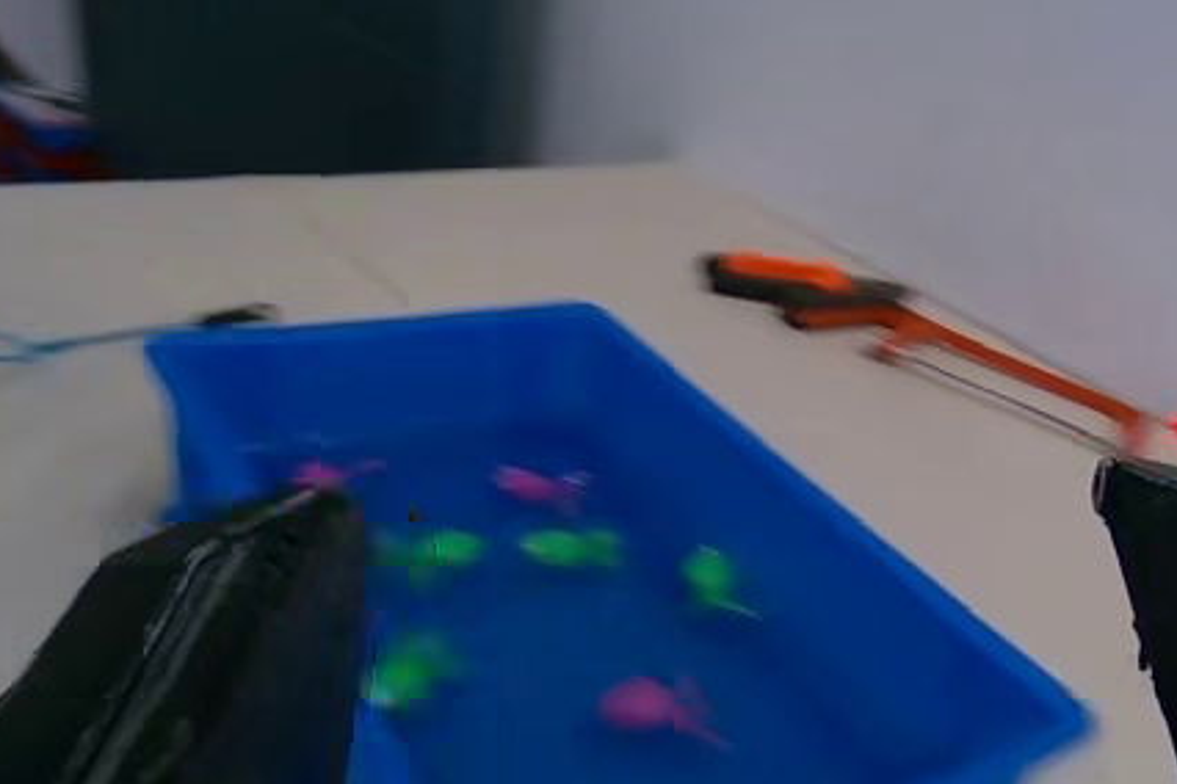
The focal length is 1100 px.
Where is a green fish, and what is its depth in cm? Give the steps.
Location: (567, 547)
Edges: (520, 547), (620, 547)
Apparent span = 620 − 520 = 100 px
Physical span ≈ 4.0 cm
Depth = focal length × physical span ÷ apparent span = 1100 × 4.0 ÷ 100 = 44.0 cm
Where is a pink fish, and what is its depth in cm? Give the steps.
Location: (639, 705)
Edges: (602, 693), (708, 713)
Apparent span = √((708 − 602)² + (713 − 693)²) = 108 px
Physical span ≈ 3.7 cm
Depth = focal length × physical span ÷ apparent span = 1100 × 3.7 ÷ 108 = 37.7 cm
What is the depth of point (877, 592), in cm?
37.0
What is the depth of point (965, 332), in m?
0.801
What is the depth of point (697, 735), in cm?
36.2
